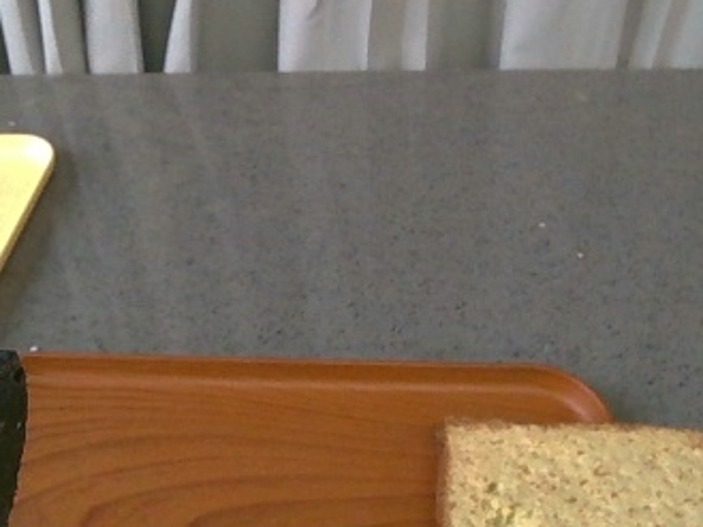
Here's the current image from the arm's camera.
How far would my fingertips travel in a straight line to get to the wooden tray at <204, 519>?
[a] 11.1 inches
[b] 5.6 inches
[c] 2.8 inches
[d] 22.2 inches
a
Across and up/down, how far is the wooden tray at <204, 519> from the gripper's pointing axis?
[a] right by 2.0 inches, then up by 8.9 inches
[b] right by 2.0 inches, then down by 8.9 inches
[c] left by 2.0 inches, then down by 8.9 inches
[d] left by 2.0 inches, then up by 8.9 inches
c
